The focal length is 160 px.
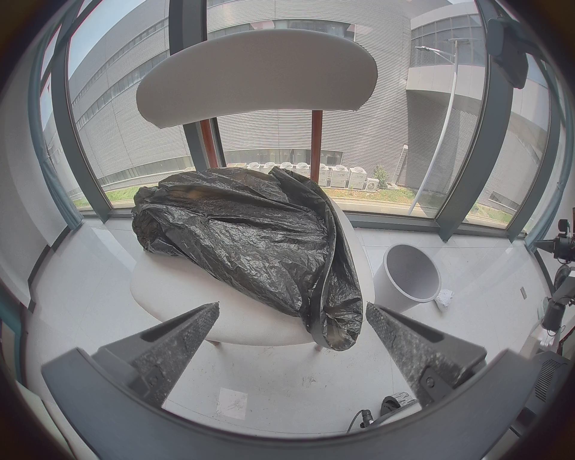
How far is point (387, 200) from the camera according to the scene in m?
0.830

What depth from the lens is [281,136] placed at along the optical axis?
2.152ft

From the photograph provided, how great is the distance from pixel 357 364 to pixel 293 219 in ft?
1.839

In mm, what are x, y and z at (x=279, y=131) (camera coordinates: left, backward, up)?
(36, -642, 452)

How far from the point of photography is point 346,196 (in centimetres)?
84.9

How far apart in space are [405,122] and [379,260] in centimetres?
69.2

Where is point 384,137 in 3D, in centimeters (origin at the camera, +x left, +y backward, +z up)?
(-46.0, -59.5, 43.9)

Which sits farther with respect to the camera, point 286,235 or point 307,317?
point 286,235

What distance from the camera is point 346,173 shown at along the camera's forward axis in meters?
0.752

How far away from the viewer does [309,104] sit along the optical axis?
0.891ft

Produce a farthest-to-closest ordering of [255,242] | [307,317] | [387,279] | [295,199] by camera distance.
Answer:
1. [387,279]
2. [295,199]
3. [255,242]
4. [307,317]

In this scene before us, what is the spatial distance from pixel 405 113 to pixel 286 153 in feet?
1.987

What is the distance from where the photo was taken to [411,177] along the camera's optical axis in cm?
70.6

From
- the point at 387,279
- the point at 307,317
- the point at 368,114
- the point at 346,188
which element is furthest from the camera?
the point at 346,188

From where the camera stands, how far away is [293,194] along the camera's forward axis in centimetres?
30.8

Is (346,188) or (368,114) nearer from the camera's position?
(368,114)

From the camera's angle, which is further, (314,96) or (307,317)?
(314,96)

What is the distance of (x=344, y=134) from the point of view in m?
0.619

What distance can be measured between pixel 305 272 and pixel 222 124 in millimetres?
778

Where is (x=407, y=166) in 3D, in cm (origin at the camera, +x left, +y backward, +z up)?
(-64.7, -67.1, 34.0)

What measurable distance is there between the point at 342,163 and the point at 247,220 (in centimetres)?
66.9

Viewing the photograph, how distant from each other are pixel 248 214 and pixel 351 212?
0.805 metres

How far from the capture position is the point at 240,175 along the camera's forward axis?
0.298 m
